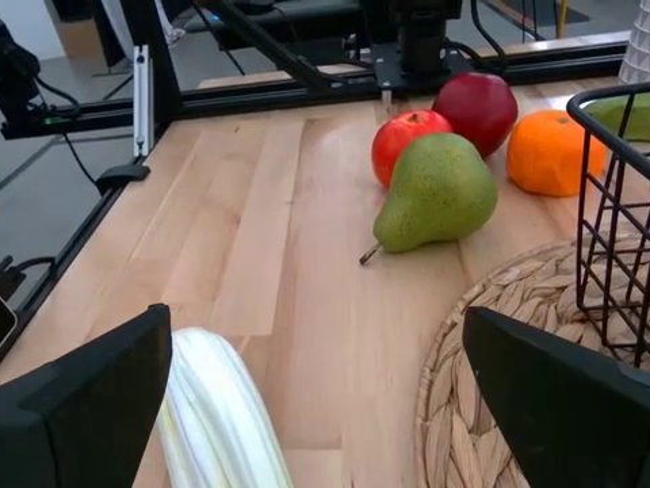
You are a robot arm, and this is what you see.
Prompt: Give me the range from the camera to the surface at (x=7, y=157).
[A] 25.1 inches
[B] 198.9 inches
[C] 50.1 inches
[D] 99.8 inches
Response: D

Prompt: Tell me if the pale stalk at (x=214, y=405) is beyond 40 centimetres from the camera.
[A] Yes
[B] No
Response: B

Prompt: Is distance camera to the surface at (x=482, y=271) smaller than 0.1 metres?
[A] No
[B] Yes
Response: A

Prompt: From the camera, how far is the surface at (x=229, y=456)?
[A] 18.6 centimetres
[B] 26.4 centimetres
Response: A

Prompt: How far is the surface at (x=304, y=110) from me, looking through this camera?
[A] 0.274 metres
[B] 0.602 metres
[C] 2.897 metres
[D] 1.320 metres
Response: B

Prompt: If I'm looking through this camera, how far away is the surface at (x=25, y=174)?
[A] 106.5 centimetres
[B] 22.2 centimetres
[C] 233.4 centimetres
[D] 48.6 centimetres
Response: C

